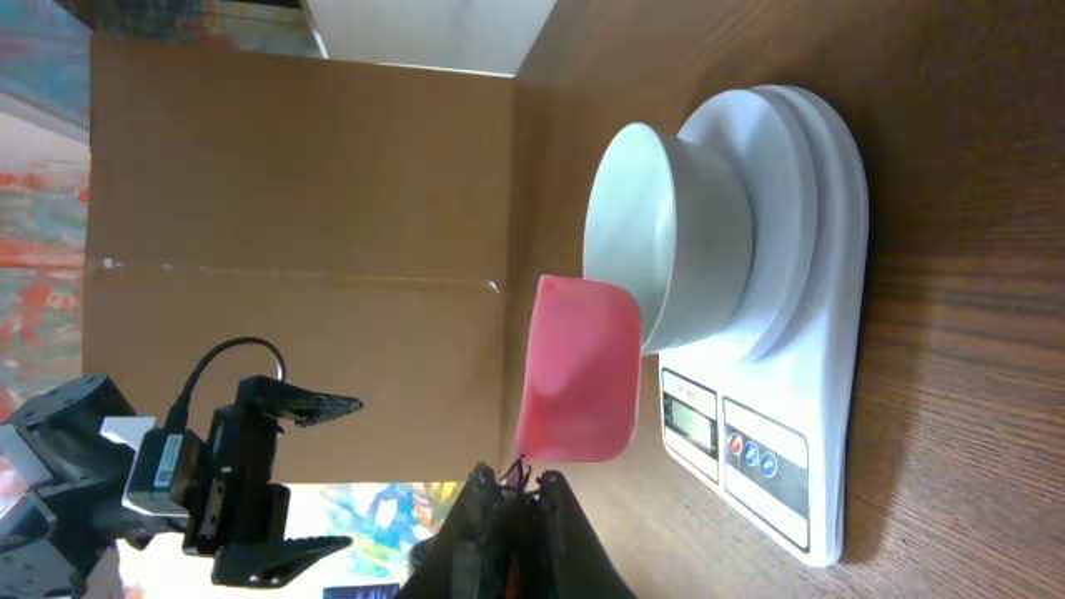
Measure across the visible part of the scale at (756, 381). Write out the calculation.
Physical span ≈ 21.5 cm
Edges: (745, 516), (780, 86)
Apparent span = √((780 - 745)² + (516 - 86)²) = 431 px
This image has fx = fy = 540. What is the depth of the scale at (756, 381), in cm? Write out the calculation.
Depth = focal length · physical span / apparent span = 540 · 21.5 / 431 = 26.9 cm
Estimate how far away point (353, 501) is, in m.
2.720
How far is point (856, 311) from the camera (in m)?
0.223
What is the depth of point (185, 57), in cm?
97.6
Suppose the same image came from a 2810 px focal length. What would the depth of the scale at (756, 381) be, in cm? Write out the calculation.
Depth = focal length · physical span / apparent span = 2810 · 21.5 / 431 = 140.2 cm
